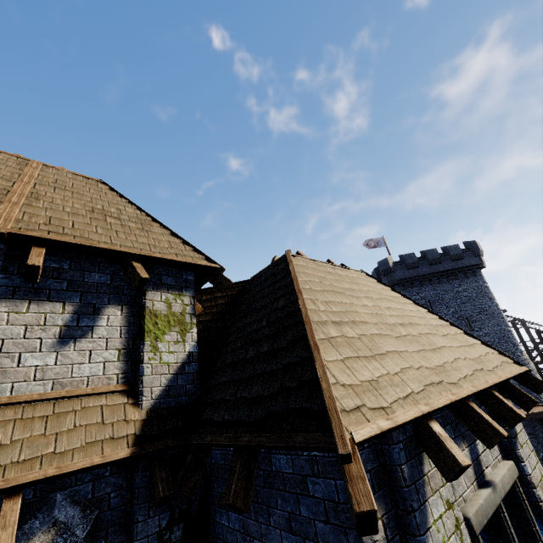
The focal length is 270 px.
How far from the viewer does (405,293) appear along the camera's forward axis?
3080cm

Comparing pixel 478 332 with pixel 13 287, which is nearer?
pixel 13 287

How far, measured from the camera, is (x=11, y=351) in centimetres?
368

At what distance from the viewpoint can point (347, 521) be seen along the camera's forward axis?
2520 mm

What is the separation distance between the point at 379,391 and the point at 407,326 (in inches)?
111

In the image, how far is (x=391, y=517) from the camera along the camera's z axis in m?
2.68

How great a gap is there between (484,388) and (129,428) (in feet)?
17.5

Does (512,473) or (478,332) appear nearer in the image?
(512,473)

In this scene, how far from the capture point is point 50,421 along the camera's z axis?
3.52 meters

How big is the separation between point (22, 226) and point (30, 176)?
90.6 inches

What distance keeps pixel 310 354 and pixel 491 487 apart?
354 cm

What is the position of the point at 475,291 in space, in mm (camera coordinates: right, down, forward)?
(22570, 2205, 30031)

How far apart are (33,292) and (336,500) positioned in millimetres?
4853

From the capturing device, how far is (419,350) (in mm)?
4477

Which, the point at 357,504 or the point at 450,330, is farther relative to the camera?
the point at 450,330

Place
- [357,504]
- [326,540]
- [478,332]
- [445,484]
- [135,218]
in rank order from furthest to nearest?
[478,332] → [135,218] → [445,484] → [326,540] → [357,504]

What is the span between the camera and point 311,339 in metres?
3.16

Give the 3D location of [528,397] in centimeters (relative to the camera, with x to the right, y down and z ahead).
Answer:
(494, 243, 523)

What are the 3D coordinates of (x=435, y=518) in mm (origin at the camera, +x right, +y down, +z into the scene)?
(1676, 2525, 2771)

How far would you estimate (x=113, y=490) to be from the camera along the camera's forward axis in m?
3.73

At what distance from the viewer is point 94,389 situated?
4031 mm

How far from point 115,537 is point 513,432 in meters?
6.75

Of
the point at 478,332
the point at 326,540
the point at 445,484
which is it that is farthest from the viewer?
the point at 478,332
